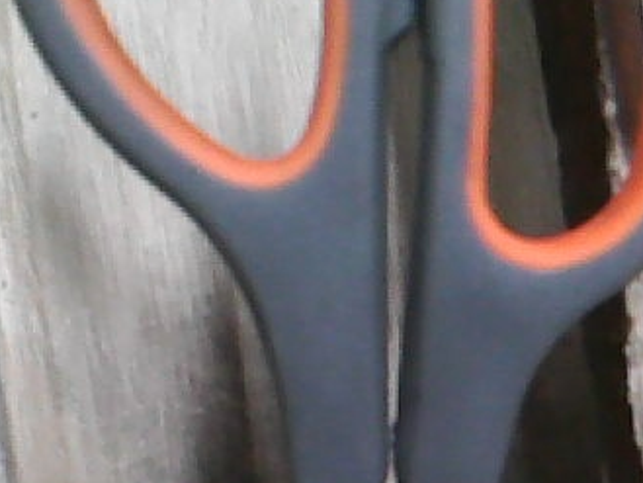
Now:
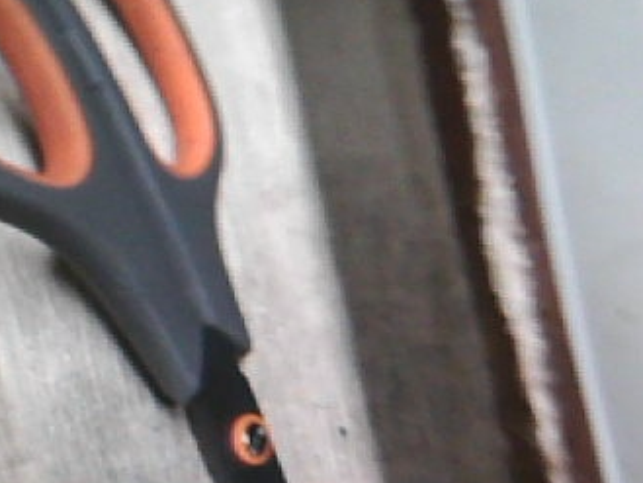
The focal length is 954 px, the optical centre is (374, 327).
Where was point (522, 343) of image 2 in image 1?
out of view
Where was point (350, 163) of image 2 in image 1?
hidden
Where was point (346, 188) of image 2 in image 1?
hidden
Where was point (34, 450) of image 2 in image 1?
out of view
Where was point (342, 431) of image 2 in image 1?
out of view
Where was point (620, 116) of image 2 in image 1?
out of view
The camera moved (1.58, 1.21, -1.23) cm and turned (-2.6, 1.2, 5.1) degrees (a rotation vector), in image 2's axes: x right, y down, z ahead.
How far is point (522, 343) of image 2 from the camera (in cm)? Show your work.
Match in image 1: out of view, so can't triangulate
Depth ≈ 14.3 cm
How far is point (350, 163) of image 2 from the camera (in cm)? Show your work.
Match in image 1: hidden, so can't triangulate
Depth ≈ 22.5 cm
